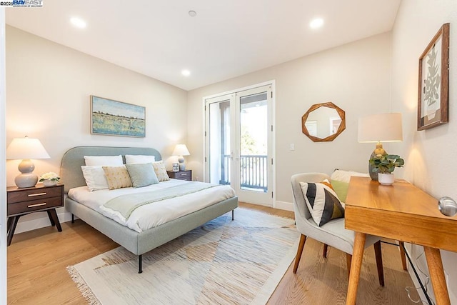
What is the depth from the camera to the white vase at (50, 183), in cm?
241.6
